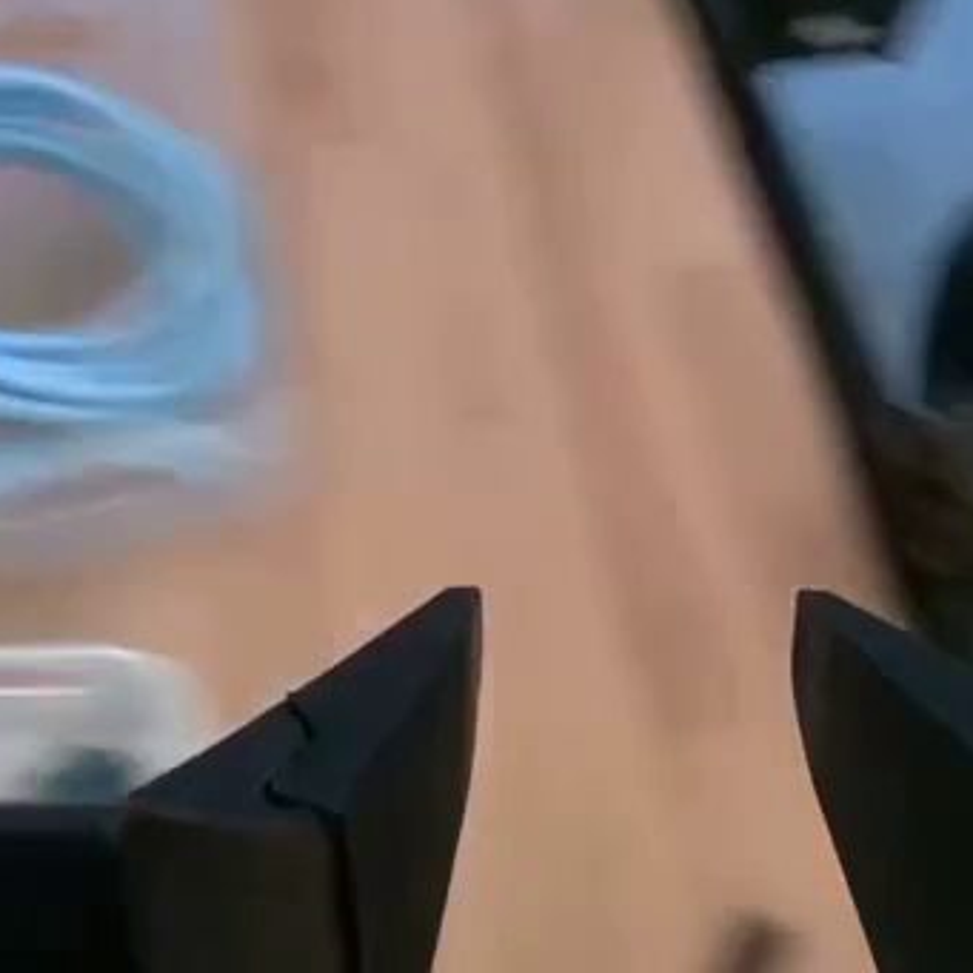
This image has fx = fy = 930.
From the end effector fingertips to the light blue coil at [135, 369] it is 232 millimetres.
